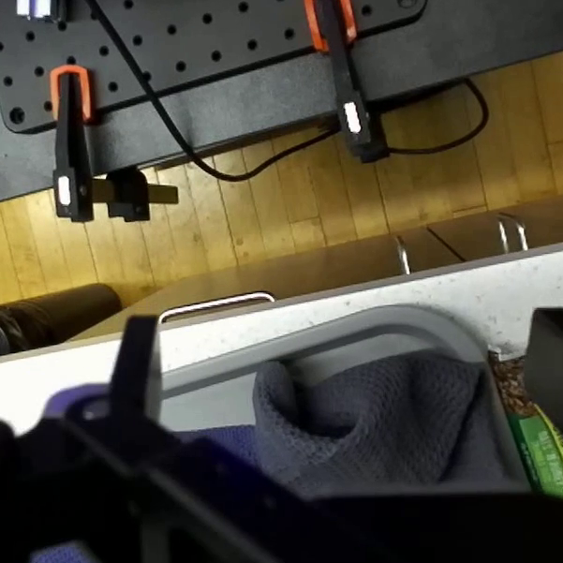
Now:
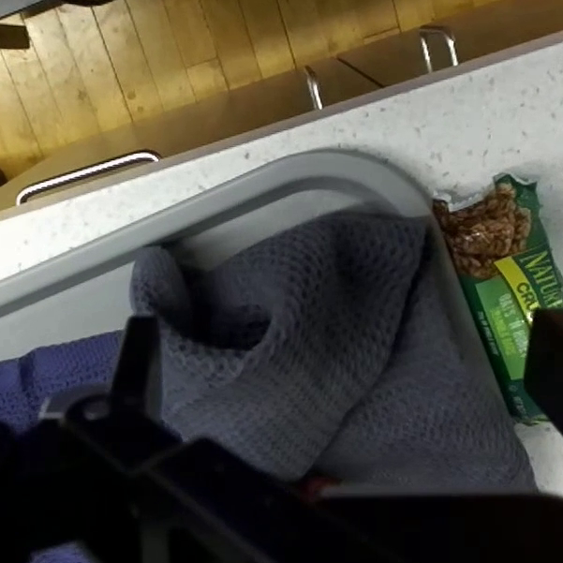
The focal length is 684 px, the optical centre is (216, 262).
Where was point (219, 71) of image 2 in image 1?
[319, 228]
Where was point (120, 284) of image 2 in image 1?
[246, 386]
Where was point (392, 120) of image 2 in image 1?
[459, 288]
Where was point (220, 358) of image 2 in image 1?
[319, 442]
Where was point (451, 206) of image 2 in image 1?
[501, 357]
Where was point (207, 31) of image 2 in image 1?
[312, 194]
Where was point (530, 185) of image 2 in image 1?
out of view
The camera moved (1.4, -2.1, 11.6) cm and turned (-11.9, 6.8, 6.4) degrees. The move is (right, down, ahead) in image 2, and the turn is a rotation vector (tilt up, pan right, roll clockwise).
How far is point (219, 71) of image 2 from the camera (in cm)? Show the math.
Same point in image 1: (319, 228)
Lens distortion: small
Without the rotation = (319, 228) rotated by (11.9, -6.8, -6.4) degrees = (226, 76)
Disparity in x = 226 - 219 = 7 px, too small to triangulate
Depth: about 115.0 cm
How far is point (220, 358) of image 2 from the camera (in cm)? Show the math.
Same point in image 1: (319, 442)
Lens distortion: small
Without the rotation = (319, 442) rotated by (11.9, -6.8, -6.4) degrees = (246, 287)
Disparity in y = 287 - 358 = -71 px
Pixels from centre = 287 - 262 = 25 px
Depth = (focal length * move down - pixels from centre * move ahead) / disparity = (684 * (-2.1) - 25 * 11.6) / (-71) = (-1436.4 - 290) / (-71) = -1726.4 / (-71) = 24.3 cm
